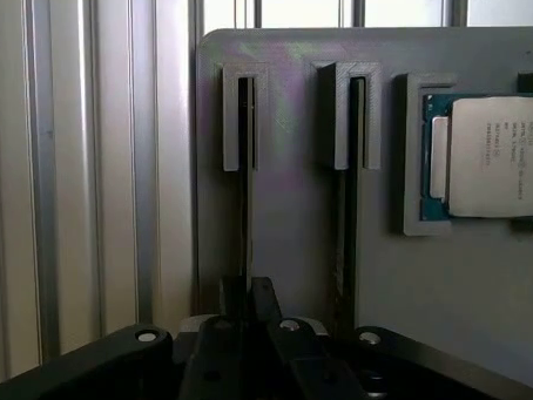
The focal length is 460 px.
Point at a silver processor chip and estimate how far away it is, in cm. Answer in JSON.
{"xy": [505, 136], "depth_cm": 15.9}
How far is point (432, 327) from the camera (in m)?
0.179
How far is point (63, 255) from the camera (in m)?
0.183
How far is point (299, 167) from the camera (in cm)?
17.3
